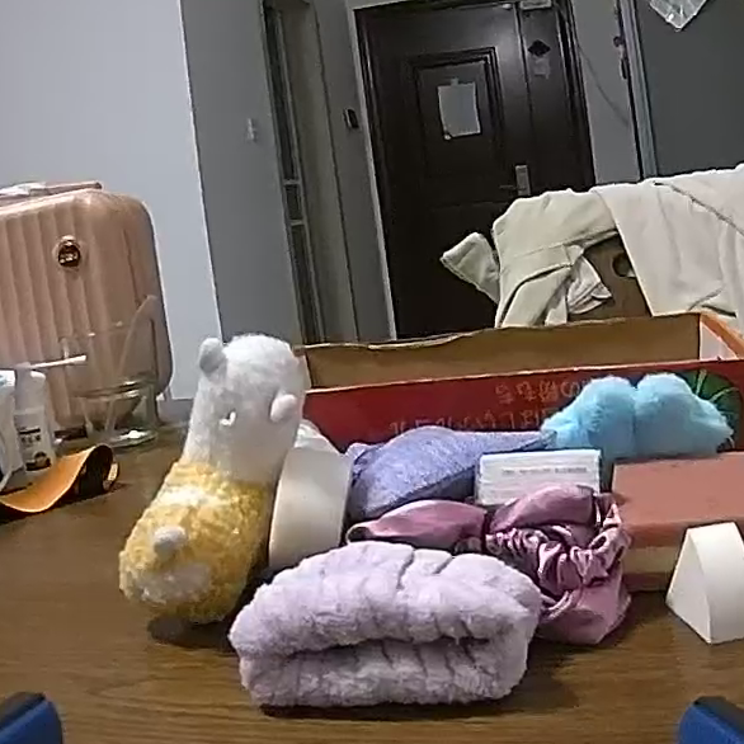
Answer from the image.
[request] Suppose you stand behind the camera facing the same way. Which shoulder, right or left, is the violet cloth at (564,536) farther from? Answer in JSON.
[reply] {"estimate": "left"}
[request] To retreat from the violet cloth at (564,536), should a gripper at the image's centre head left or right in the picture? Answer in JSON.
[reply] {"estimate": "left"}
